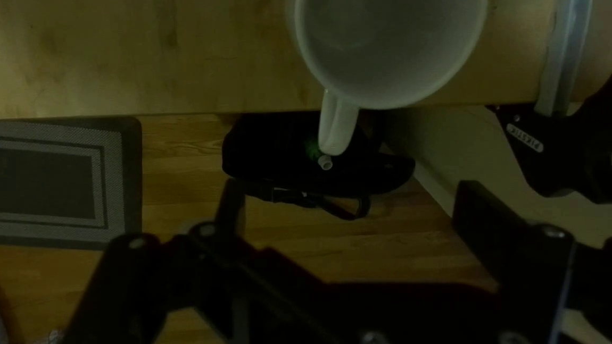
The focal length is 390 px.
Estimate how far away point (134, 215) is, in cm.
125.9
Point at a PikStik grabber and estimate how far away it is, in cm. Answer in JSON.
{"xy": [559, 147], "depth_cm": 26.1}
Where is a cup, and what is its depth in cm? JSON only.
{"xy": [394, 30], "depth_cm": 23.4}
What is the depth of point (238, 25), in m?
0.254
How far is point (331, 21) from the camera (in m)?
0.251
